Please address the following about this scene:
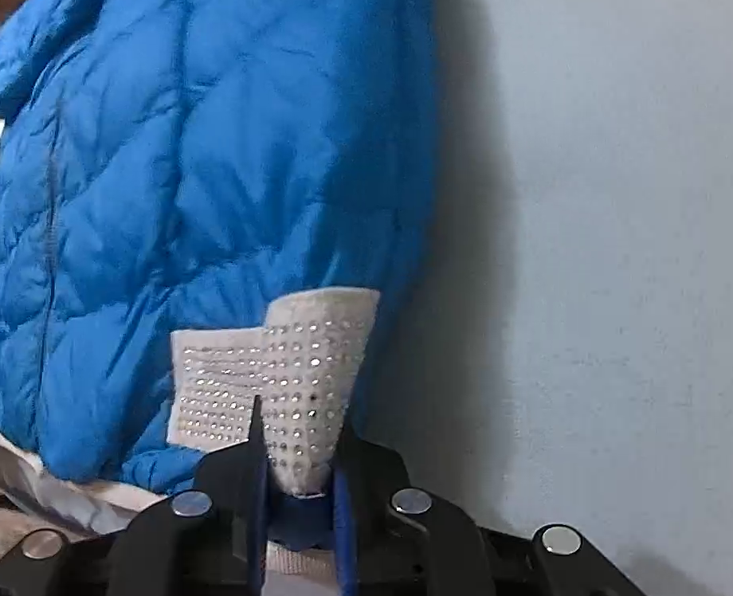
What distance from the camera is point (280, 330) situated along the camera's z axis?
98mm

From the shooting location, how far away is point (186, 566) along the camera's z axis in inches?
2.45

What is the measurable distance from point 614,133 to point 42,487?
345mm

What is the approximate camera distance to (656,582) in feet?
0.271

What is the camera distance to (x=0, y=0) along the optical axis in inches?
72.03

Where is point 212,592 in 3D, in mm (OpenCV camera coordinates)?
(-21, 44, 61)

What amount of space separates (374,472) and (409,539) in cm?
1.8

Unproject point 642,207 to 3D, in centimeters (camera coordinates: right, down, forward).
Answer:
(6.3, -1.9, 9.7)

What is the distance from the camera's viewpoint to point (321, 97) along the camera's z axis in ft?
0.348

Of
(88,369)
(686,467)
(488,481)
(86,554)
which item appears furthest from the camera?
(88,369)

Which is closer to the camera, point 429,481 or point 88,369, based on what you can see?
point 429,481

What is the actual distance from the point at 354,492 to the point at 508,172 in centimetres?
8.3

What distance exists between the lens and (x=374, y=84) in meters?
0.108

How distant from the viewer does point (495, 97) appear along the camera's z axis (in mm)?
120

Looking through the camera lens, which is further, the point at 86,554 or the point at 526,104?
the point at 526,104

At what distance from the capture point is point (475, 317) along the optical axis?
118mm

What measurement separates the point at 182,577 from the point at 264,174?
0.292ft
